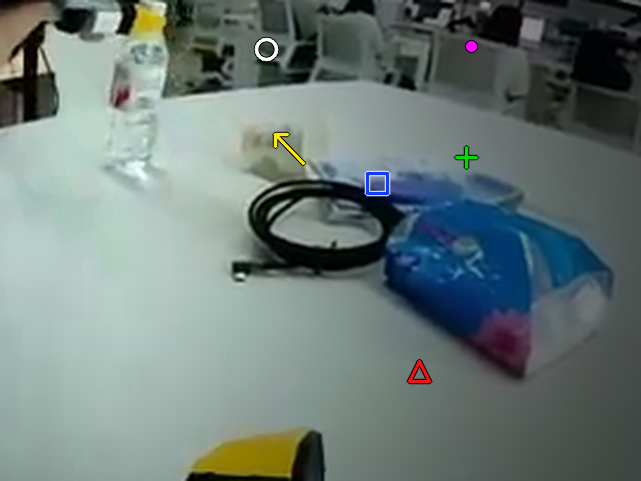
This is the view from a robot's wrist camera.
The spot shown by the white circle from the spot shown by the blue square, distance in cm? It's about 390.7 cm.
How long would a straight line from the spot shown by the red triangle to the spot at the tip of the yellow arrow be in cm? ~33.1 cm
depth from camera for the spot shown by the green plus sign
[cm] Somewhere near 72.7 cm.
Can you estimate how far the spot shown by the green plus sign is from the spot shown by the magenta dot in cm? Looks like 298.0 cm.
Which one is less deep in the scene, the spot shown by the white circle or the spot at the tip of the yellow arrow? The nearer one is the spot at the tip of the yellow arrow.
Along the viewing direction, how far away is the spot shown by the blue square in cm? Approximately 54.1 cm.
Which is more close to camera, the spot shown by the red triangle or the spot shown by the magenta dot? The spot shown by the red triangle sits closer.
